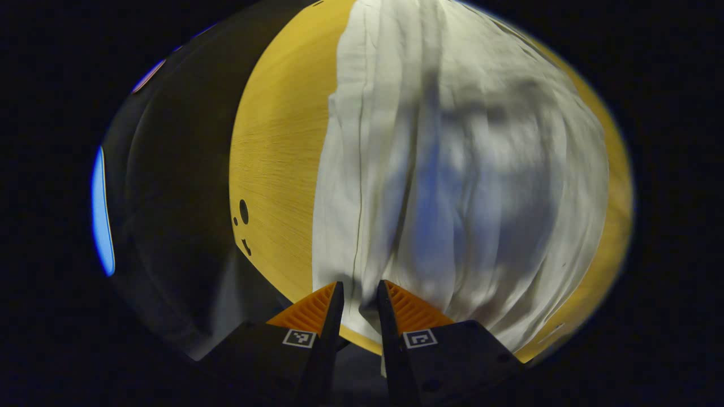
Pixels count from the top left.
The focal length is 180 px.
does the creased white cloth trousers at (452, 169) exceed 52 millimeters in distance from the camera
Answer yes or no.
Yes.
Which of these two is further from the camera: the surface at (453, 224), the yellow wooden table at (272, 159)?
The yellow wooden table at (272, 159).
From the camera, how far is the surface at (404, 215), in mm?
~121 millimeters.
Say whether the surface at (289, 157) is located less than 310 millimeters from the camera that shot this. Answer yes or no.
Yes.
